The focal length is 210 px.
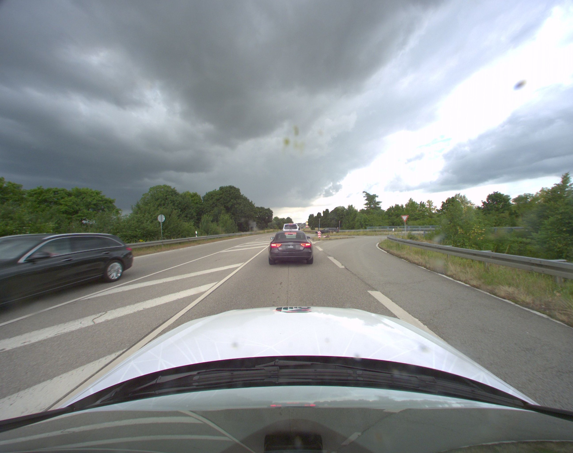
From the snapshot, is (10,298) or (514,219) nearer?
(10,298)

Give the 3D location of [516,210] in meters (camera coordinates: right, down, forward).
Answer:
(51.06, -3.36, 48.54)

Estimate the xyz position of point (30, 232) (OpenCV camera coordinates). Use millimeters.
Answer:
(-11024, 302, 9078)

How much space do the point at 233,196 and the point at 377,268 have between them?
47.2 m

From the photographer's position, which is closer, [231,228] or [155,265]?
[155,265]

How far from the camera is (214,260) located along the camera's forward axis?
1008 centimetres

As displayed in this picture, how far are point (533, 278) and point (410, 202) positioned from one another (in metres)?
78.4

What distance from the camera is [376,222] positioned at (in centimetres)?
4866

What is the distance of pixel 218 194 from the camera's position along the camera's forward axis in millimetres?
52774

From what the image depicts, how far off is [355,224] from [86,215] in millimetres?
52560

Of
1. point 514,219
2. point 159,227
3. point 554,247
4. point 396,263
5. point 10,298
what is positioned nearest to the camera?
point 10,298

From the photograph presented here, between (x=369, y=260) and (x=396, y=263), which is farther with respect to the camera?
(x=369, y=260)

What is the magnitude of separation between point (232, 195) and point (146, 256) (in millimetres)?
44456

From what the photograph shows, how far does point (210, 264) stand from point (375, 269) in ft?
21.8

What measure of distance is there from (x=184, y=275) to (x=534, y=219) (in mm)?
36938

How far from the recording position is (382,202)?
53698 millimetres

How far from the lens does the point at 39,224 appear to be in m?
10.0

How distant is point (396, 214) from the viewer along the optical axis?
69038mm

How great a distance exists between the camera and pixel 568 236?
10682mm

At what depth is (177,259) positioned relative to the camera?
10951 millimetres

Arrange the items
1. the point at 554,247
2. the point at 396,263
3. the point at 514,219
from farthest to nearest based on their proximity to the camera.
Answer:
the point at 514,219 > the point at 554,247 > the point at 396,263

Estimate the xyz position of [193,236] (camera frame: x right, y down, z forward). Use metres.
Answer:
(-11.26, 1.25, 24.99)

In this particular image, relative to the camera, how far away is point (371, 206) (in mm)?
54013
